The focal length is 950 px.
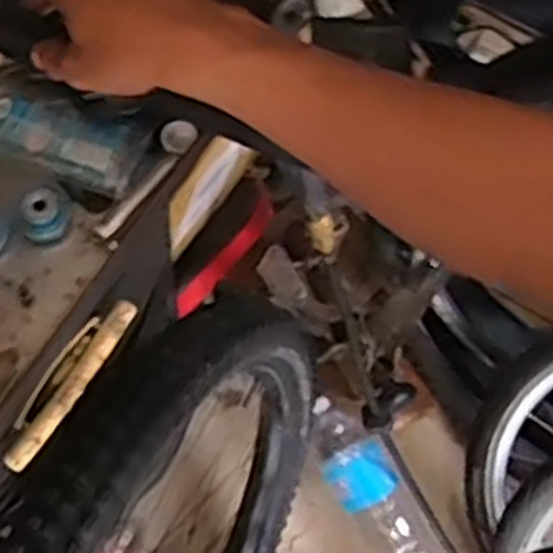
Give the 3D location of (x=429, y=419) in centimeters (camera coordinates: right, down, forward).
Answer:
(21.1, 19.8, 143.1)

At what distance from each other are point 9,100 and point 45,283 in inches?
4.89

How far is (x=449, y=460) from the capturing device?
1.440 metres

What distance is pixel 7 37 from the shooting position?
61.6 cm

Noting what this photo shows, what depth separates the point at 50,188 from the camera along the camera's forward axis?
0.598 m

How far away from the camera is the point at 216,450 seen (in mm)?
1390

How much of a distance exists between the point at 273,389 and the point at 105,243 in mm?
571

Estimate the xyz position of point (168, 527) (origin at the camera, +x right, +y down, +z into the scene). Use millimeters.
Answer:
(-152, 343, 1352)

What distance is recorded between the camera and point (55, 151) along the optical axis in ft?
1.929

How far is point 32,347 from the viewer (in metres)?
0.572

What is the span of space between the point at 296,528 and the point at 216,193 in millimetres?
543

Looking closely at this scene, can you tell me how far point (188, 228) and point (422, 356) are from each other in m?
0.456

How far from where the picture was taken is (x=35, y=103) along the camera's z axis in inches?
24.09

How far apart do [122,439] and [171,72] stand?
14.09 inches

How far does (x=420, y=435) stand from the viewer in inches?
56.37

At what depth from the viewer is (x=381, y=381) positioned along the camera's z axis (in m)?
1.359

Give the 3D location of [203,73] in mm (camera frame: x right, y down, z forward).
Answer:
(-38, -105, 487)
